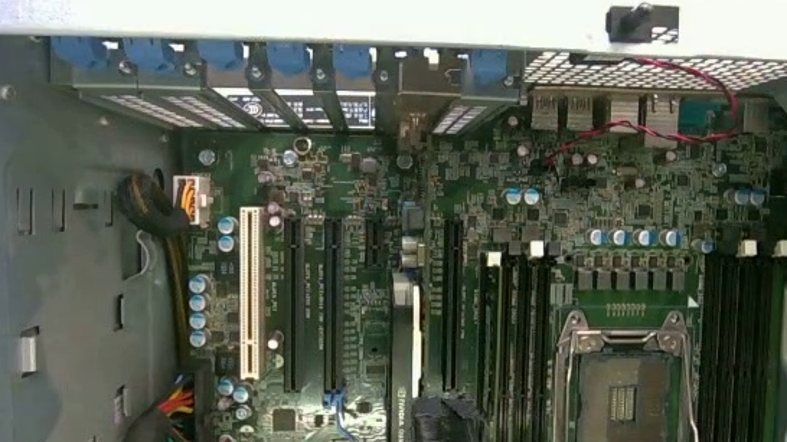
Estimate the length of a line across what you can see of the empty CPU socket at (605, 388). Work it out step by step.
Physical span ≈ 7.6 cm
Endpoints: (556, 388), (690, 390)
Apparent span = sqrt((690 - 556)^2 + (390 - 388)^2) = 134 px
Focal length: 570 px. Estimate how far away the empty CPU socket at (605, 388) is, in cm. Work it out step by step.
Distance = focal length * physical span / apparent span = 570 * 7.6 / 134 = 32.3 cm
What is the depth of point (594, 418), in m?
0.31
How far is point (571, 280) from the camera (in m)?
0.30
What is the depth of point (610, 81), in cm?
25.2
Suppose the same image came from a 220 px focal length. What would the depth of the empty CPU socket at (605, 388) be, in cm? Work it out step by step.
Distance = focal length * physical span / apparent span = 220 * 7.6 / 134 = 12.5 cm
